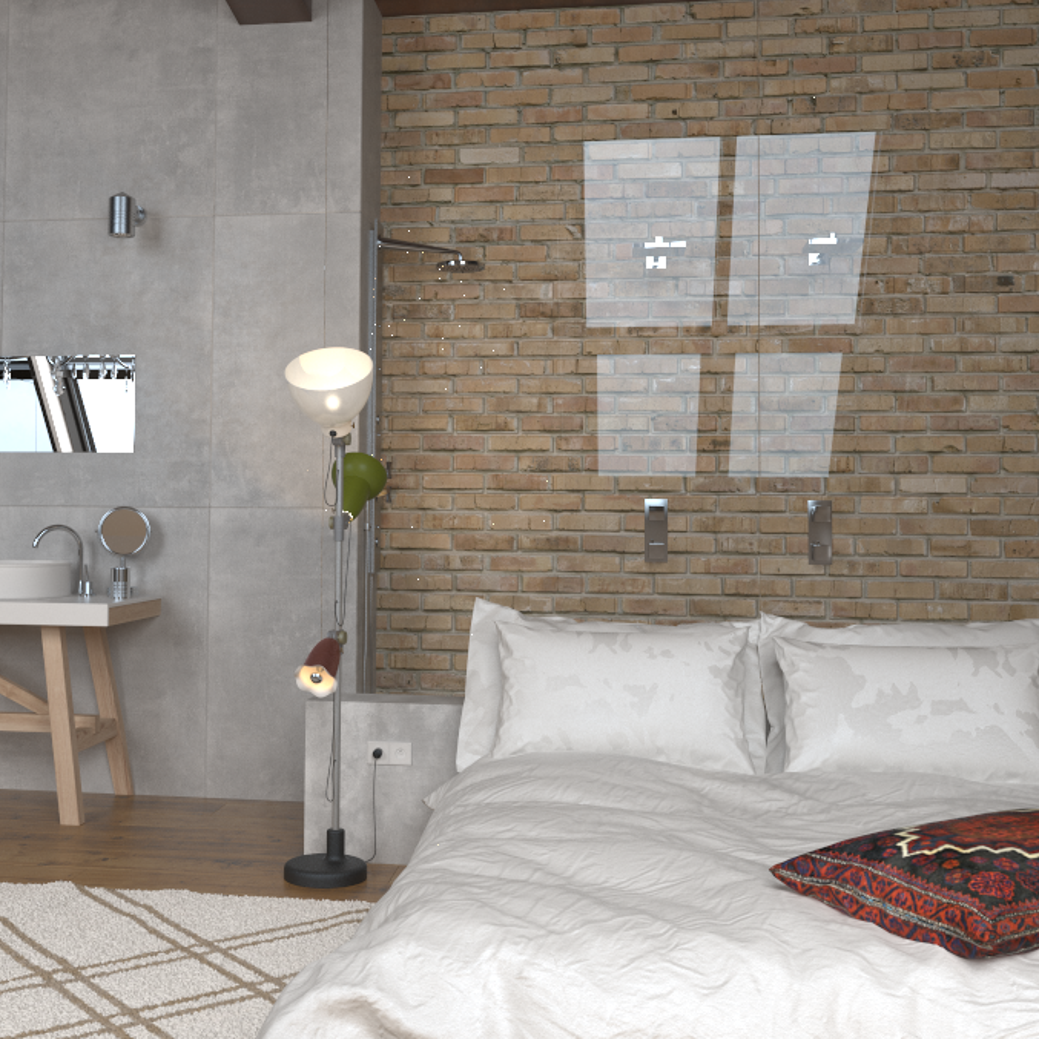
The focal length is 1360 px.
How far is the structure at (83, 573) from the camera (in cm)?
517.3
